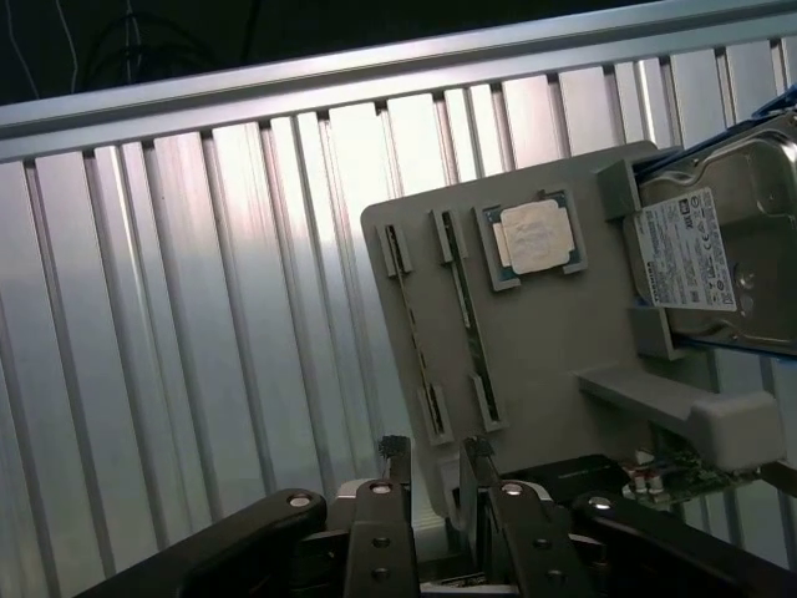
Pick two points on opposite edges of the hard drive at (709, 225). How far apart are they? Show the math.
Physical size ≈ 10.5 cm
Edge pixels: (709, 142), (709, 340)
Apparent size = 340 - 142 = 198 px
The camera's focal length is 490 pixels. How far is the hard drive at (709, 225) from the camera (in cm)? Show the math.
Depth = focal length * physical size / apparent size = 490 * 10.5 / 198 = 26.0 cm
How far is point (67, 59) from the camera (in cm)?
119.5
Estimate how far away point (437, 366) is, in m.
0.327
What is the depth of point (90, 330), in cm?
33.2
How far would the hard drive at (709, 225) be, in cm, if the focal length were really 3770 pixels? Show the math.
Depth = focal length * physical size / apparent size = 3770 * 10.5 / 198 = 199.9 cm
